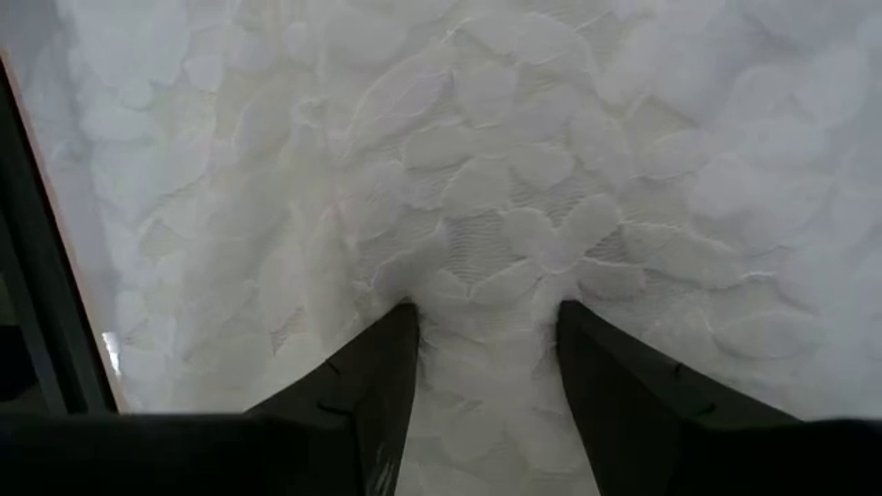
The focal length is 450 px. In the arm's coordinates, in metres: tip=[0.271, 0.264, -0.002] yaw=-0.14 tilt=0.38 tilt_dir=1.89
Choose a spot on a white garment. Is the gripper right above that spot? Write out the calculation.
White garment: at (483, 157)
Where the gripper would land: (488, 324)
Error right in the picture ~ 0.001 m
Error up in the picture ~ 0.037 m
Picture right, in the arm's axes = (cos(yaw), sin(yaw)) = (cos(-0.14), sin(-0.14)) = (0.990, -0.140)
Picture up, in the arm's axes = (-sin(yaw), cos(yaw)) = (0.140, 0.990)
Move = error right * picture right + error up * picture up = 0.001 * (0.990, -0.140) + 0.037 * (0.140, 0.990) = (0.006, 0.036) m
Target = tip + move = (0.271, 0.264) + (0.006, 0.036) = (0.277, 0.300) m
Length of the move = sqrt(0.006**2 + 0.036**2) = 0.036 m
Lined up (within 0.02 m)? 0.036 >= 0.02, so no
